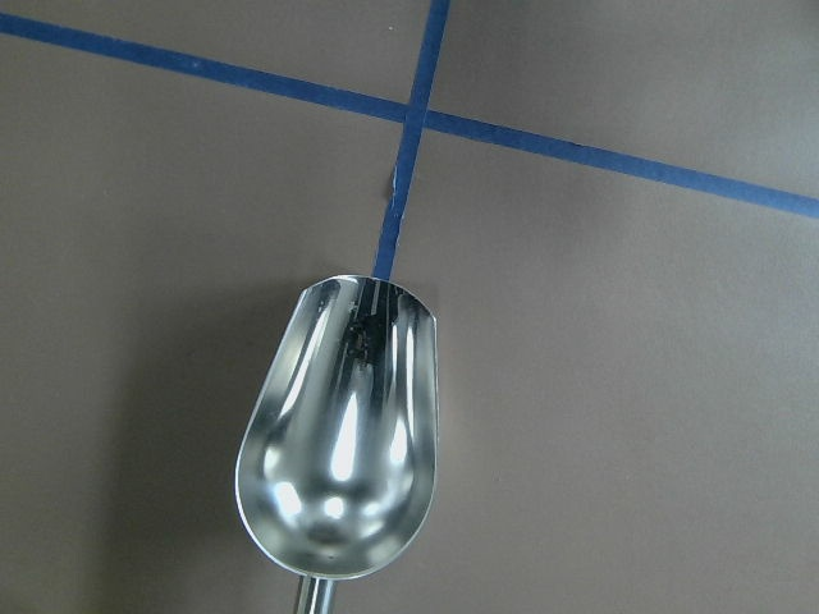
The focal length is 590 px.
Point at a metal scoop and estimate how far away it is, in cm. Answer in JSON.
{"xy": [339, 444], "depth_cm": 30.0}
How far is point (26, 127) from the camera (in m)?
0.311
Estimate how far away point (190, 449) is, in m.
0.328
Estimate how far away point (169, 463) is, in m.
0.328
